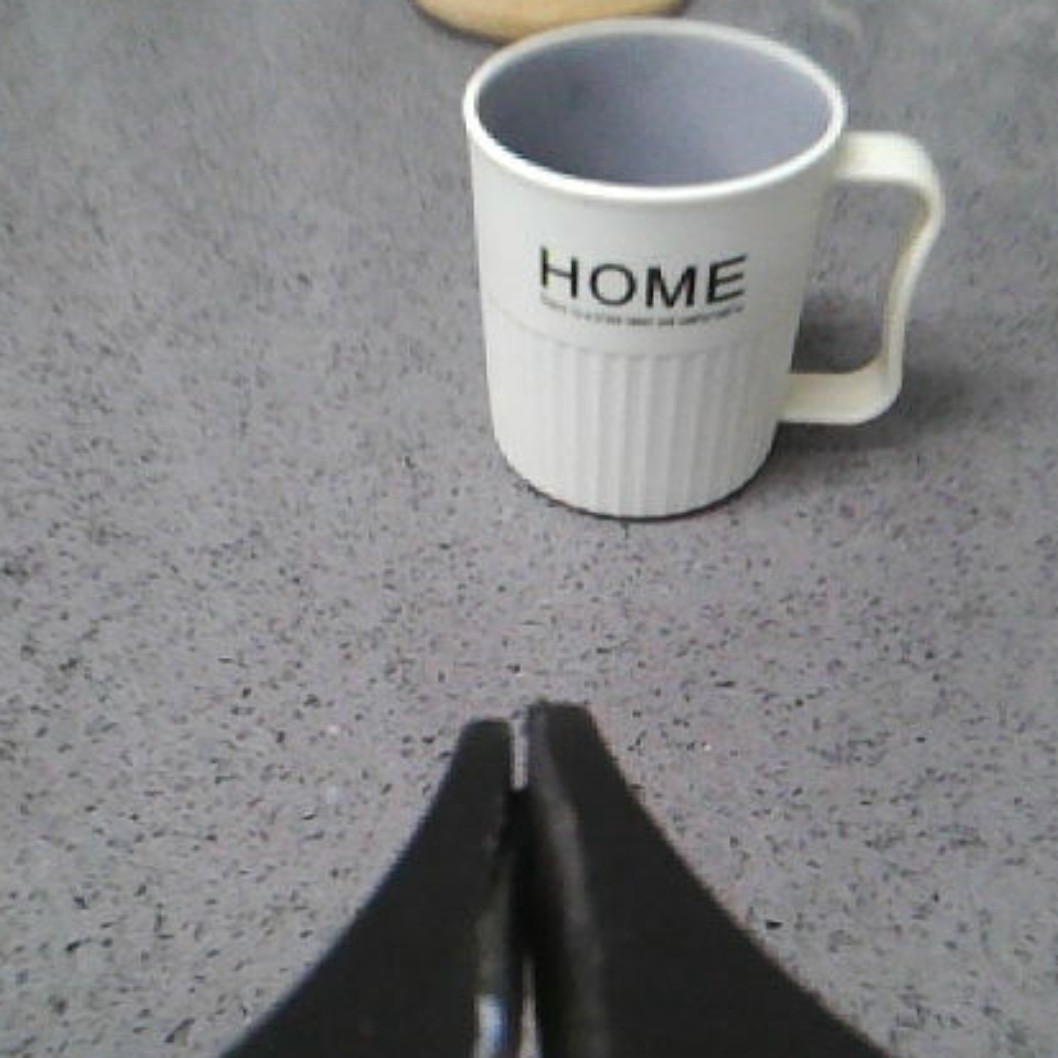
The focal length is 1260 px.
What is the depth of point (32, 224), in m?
0.414
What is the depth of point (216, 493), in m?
0.322
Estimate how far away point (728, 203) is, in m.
0.249
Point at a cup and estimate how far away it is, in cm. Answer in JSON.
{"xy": [657, 157], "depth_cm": 32.4}
